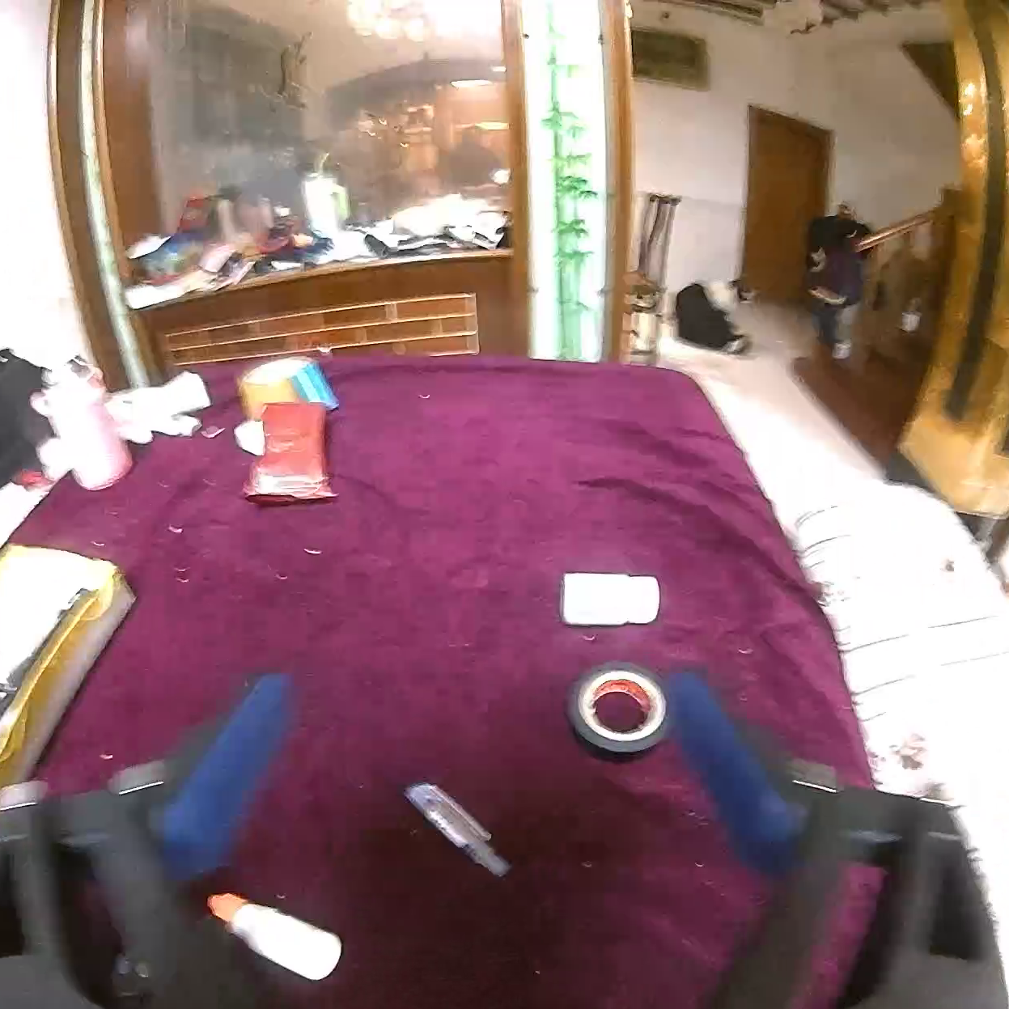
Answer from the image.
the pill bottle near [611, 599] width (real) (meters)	0.035
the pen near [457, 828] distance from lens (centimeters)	22.2
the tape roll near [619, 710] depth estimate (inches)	10.7
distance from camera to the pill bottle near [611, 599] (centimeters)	30.9
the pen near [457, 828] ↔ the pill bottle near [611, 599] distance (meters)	0.168
